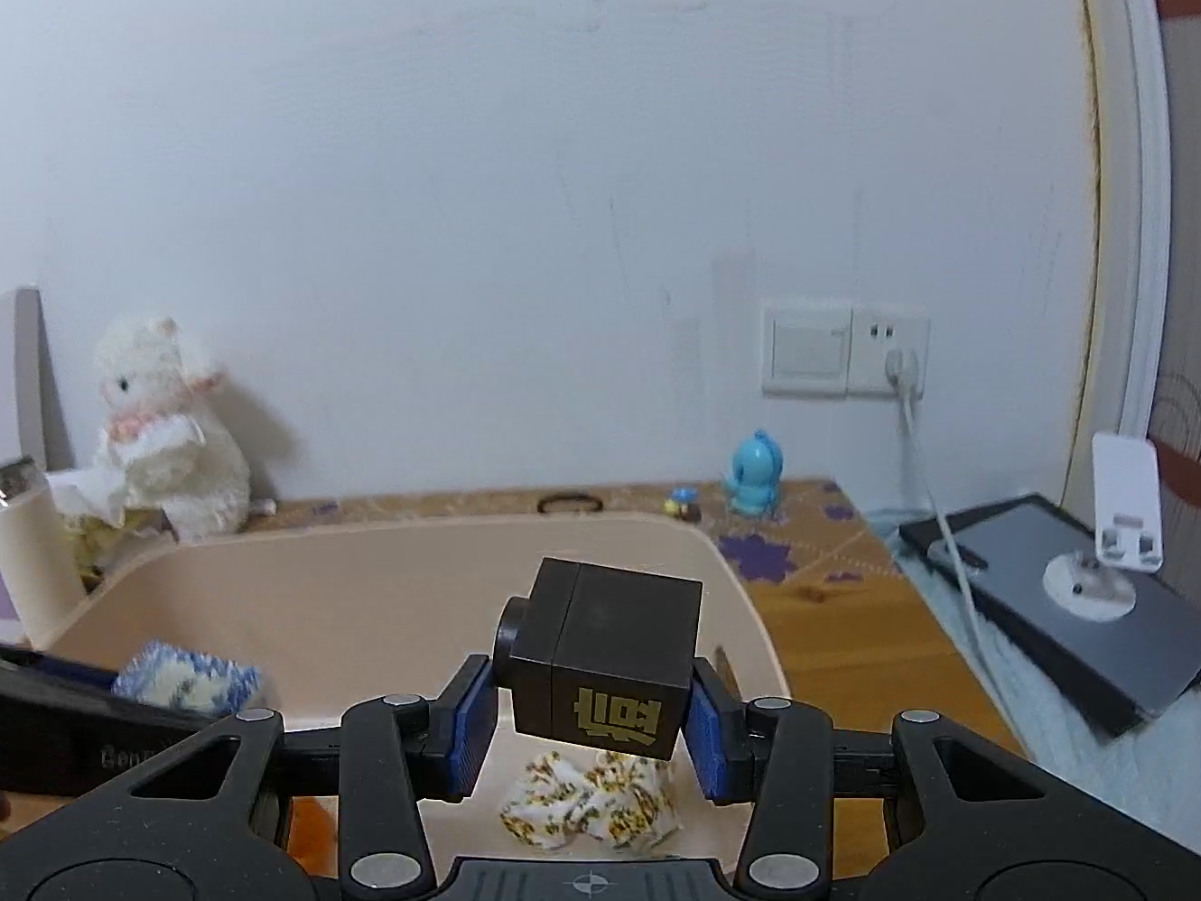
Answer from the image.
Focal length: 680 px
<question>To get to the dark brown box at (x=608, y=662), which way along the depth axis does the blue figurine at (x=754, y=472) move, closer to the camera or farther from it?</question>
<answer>Closer</answer>
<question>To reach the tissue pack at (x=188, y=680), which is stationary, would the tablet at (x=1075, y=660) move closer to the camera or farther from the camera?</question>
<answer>Closer</answer>
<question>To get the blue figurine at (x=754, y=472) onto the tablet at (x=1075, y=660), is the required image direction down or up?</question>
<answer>Down</answer>
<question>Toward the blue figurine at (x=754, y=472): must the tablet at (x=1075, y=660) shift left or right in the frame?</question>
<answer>Left</answer>
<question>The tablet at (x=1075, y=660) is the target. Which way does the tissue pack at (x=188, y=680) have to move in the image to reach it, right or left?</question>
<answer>Right</answer>
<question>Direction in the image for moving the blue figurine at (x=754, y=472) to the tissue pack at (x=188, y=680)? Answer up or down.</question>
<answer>Down</answer>
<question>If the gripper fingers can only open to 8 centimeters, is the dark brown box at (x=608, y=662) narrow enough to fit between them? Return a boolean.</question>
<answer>True</answer>
